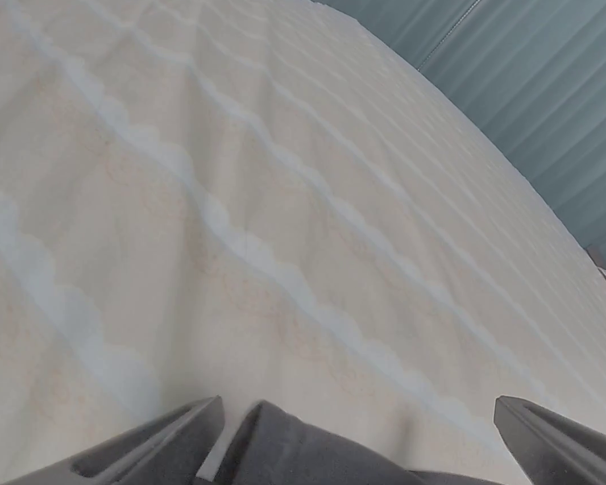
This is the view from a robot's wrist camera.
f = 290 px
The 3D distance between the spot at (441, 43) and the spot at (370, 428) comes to 1478 millimetres.
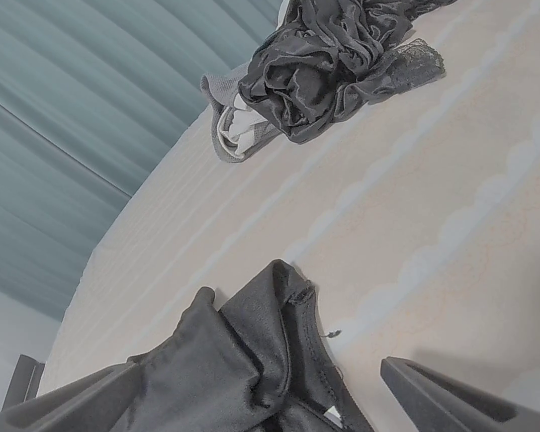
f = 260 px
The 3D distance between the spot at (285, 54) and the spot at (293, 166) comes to 111 millimetres.
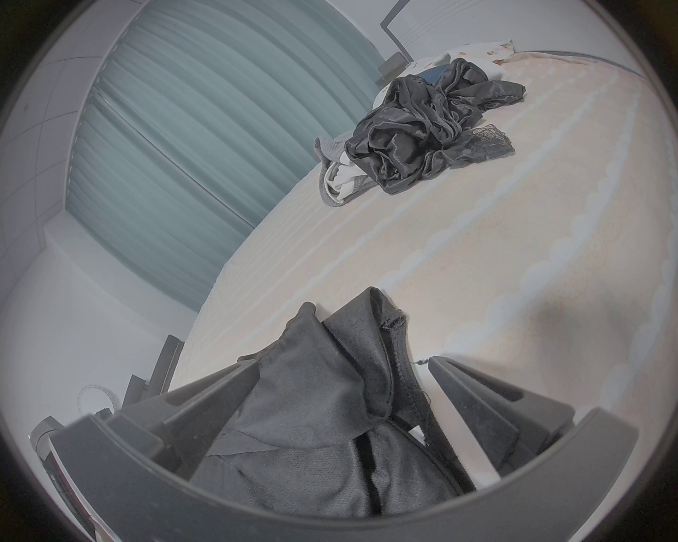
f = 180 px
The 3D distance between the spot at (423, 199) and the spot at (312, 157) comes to 1332 millimetres.
